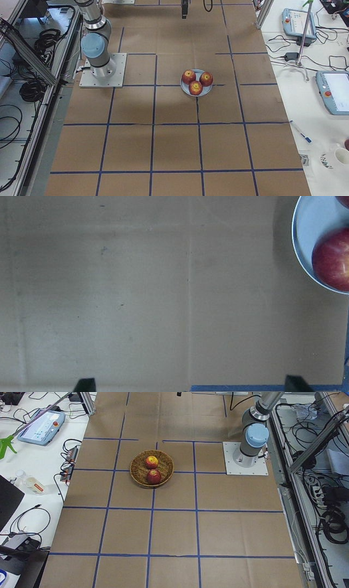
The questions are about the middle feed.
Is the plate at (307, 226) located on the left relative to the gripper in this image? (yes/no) no
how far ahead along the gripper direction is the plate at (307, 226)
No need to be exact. 27 cm
